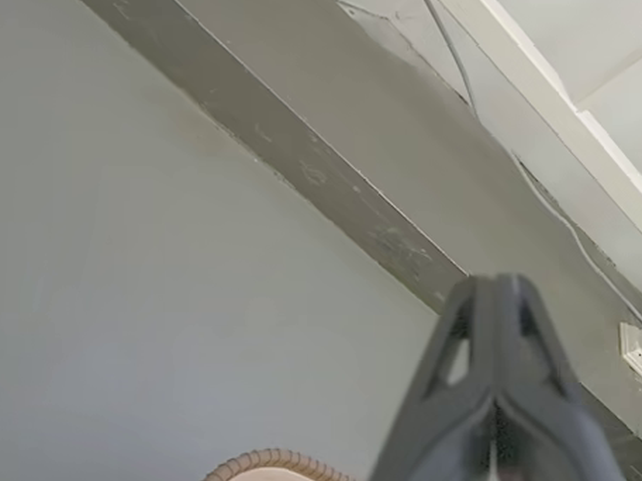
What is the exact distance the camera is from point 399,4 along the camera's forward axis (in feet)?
3.125

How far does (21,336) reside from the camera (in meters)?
0.523

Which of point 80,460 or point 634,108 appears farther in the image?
point 634,108

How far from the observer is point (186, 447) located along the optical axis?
0.552 metres

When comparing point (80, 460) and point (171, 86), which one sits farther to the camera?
point (171, 86)

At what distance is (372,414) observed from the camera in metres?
0.685

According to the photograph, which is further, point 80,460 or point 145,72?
point 145,72

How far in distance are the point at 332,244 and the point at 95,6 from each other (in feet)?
1.067

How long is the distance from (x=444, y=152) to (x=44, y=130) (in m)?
0.468

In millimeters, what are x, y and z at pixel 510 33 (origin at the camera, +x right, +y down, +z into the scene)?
(201, -225, 724)

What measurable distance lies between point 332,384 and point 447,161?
0.354 m

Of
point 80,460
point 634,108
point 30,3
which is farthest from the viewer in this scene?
point 634,108

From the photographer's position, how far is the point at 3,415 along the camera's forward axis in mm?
490

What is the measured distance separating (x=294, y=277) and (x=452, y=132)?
35.4 cm

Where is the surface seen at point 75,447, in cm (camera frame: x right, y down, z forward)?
(-16.5, 14.2, 50.5)

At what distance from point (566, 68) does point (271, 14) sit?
0.461m

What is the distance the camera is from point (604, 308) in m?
0.977

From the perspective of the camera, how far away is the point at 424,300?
81.9 cm

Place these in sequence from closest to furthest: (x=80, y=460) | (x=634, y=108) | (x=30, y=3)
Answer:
(x=80, y=460) < (x=30, y=3) < (x=634, y=108)

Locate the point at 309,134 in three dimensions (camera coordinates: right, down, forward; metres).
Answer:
(-0.011, -0.109, 0.730)

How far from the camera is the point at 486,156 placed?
0.966m

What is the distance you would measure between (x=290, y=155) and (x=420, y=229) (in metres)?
0.161

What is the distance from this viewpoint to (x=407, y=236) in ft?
2.532
